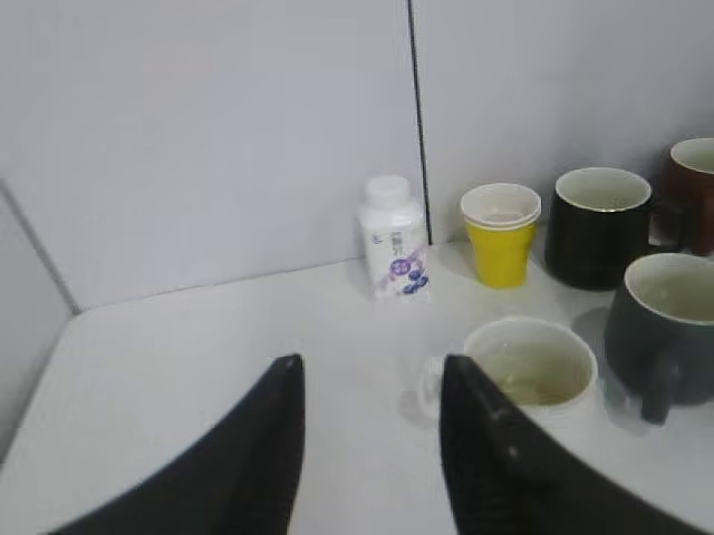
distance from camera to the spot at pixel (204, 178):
53.2cm.
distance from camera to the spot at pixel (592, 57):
52.3cm.
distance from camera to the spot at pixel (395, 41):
48.5cm.
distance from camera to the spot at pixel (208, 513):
6.5cm.
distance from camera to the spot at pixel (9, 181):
50.7cm.
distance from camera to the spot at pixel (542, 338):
37.3cm.
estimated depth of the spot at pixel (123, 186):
52.6cm.
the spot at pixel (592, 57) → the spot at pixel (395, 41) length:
19.2cm.
